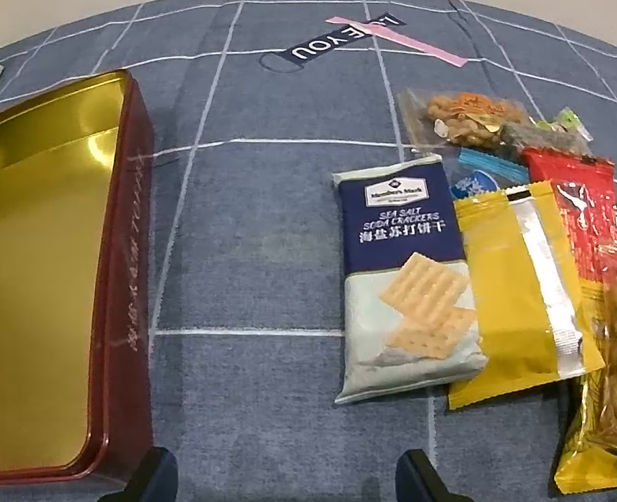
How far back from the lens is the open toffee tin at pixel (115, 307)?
14.6 centimetres
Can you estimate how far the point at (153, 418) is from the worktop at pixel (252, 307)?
6.7 centimetres
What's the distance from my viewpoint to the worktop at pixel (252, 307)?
18.8 centimetres
